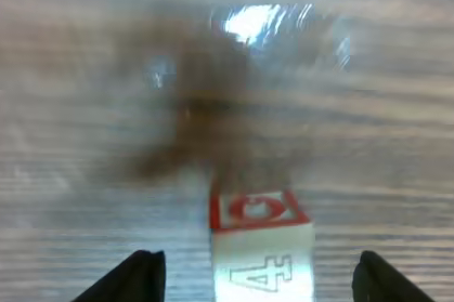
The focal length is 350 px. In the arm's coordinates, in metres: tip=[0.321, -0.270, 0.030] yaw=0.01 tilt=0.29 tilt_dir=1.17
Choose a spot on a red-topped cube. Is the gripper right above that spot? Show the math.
Red-topped cube: pixel (263, 235)
Where the gripper would land: (242, 266)
Error right in the picture ~ 0.006 m
Error up in the picture ~ 0.009 m
Picture right, in the arm's axes = (cos(yaw), sin(yaw)) = (cos(0.01), sin(0.01)) = (1.000, 0.010)
Picture up, in the arm's axes = (-sin(yaw), cos(yaw)) = (-0.010, 1.000)
Move = error right * picture right + error up * picture up = 0.006 * (1.000, 0.010) + 0.009 * (-0.010, 1.000) = (0.006, 0.009) m
Goal = tip + move = (0.321, -0.270) + (0.006, 0.009) = (0.327, -0.261) m
Length of the move = sqrt(0.006**2 + 0.009**2) = 0.011 m
Lined up (within 0.02 m)? 0.011 < 0.02, so yes
